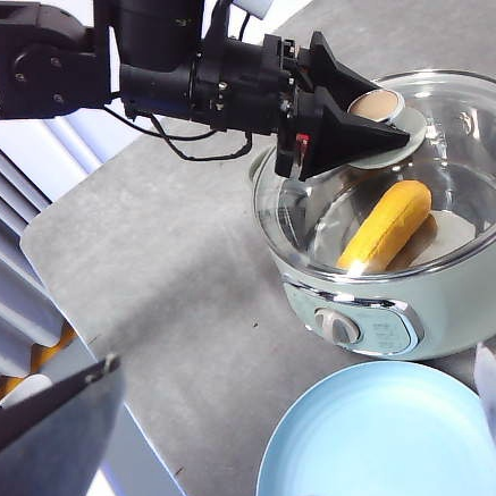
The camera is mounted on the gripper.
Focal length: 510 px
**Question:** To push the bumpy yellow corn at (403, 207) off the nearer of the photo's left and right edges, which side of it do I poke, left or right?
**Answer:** left

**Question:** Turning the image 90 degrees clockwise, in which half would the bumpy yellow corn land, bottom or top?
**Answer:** bottom

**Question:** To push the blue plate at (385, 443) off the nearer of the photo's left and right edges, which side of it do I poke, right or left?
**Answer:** left

